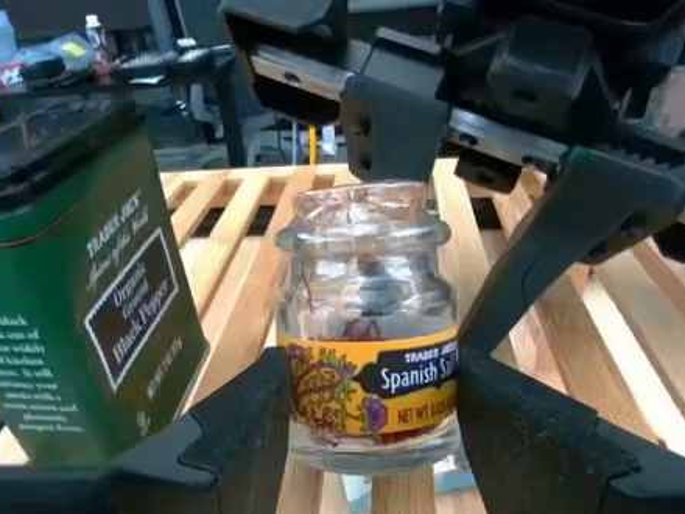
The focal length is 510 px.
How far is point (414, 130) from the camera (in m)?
0.127
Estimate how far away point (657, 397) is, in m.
0.136
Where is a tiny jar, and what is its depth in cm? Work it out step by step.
Pixel: (366, 321)
Edge pixels: (354, 185), (379, 474)
Size in the image = √((379 − 354)² + (474 − 185)²) = 290 px
Actual size ≈ 5.6 cm
Depth = focal length × actual size ÷ size in the image = 510 × 5.6 ÷ 290 = 9.8 cm
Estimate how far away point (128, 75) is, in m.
2.295
